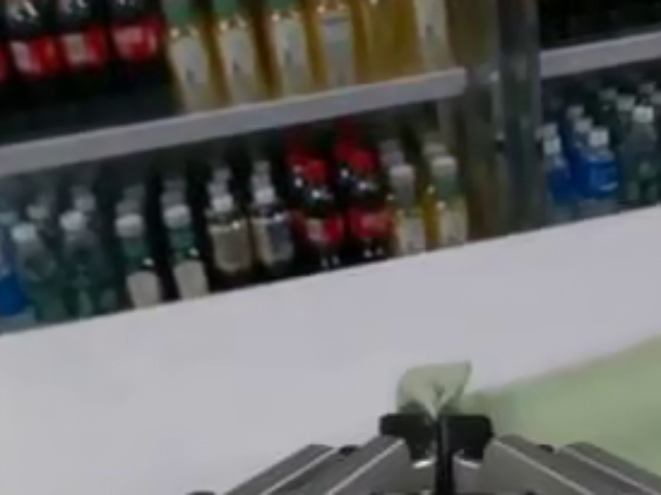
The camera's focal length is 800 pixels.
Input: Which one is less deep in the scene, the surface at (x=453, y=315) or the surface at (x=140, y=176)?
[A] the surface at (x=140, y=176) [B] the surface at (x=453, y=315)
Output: B
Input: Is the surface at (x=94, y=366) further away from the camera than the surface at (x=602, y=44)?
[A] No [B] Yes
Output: A
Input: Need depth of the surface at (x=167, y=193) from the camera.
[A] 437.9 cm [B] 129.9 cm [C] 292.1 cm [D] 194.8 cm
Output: B
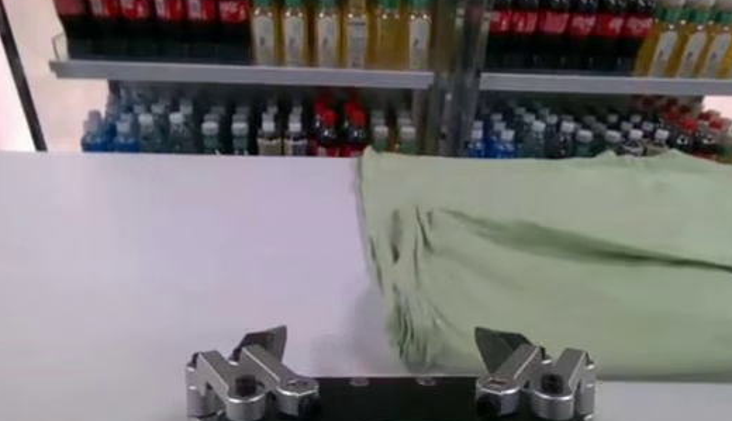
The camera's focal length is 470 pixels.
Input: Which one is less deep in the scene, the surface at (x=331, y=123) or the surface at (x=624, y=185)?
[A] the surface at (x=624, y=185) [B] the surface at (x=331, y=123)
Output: A
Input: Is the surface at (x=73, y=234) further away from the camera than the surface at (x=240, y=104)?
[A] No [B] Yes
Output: A
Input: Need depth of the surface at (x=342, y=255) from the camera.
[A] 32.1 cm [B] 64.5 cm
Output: A
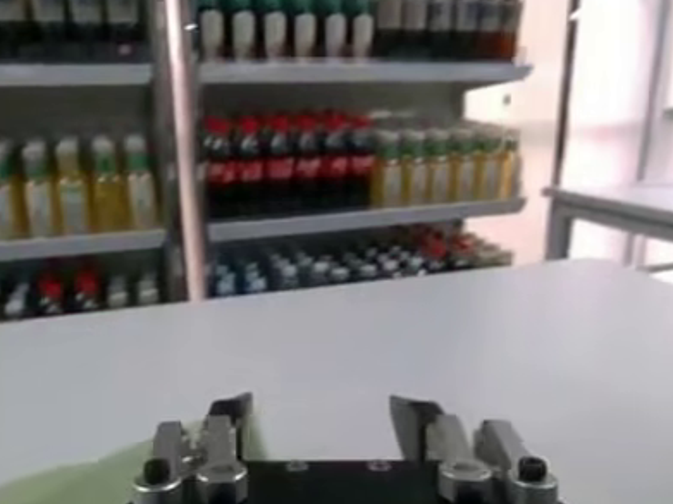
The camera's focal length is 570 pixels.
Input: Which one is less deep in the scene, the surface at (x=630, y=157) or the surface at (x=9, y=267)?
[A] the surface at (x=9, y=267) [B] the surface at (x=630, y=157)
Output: A
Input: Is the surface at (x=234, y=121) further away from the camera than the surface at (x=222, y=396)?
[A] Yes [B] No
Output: A
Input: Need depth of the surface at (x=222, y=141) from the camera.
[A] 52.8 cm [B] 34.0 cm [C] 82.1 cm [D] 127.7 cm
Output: D
